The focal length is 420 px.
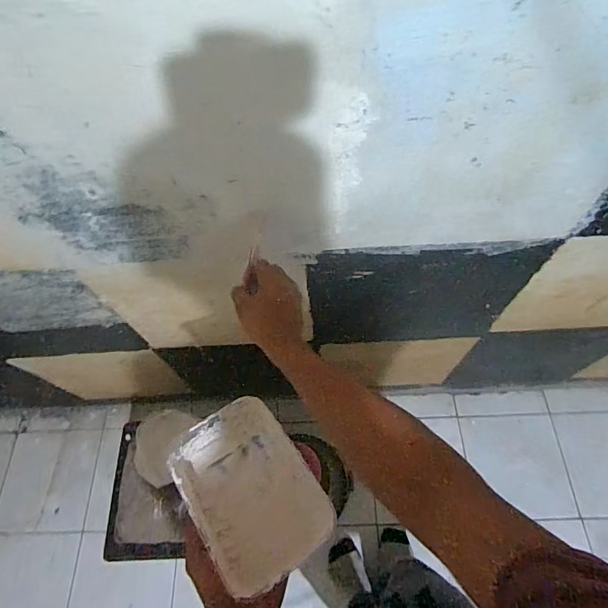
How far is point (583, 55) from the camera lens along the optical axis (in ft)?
1.23

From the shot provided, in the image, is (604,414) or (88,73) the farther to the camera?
(604,414)

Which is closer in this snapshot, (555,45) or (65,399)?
(555,45)

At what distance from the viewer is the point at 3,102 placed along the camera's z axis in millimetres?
406

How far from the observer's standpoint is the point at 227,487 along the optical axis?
47.8 centimetres

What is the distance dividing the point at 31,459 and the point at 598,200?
5.365 ft

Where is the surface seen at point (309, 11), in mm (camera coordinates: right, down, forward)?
(5, -242, 334)

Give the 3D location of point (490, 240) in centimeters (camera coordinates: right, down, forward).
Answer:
(28.8, -10.0, 65.1)

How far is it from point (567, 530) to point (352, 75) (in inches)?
57.35

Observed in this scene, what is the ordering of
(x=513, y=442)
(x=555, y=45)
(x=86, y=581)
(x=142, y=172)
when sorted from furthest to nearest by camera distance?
(x=513, y=442)
(x=86, y=581)
(x=142, y=172)
(x=555, y=45)

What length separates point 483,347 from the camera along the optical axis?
4.602 ft

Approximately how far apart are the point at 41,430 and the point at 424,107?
155.8 cm

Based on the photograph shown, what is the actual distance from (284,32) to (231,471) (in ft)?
1.47

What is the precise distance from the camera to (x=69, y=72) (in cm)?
37.9

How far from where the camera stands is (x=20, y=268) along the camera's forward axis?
68.2 cm

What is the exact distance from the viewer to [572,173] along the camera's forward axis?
0.52 meters

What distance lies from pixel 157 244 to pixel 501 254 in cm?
55.1

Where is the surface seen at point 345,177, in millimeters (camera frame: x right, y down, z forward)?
(51, -157, 513)

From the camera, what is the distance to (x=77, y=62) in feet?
1.22

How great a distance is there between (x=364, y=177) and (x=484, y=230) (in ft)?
0.76

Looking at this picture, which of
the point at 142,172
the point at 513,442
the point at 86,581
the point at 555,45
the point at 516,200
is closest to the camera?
the point at 555,45

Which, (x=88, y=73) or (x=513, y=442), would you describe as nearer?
(x=88, y=73)

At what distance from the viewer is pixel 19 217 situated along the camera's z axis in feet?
1.82
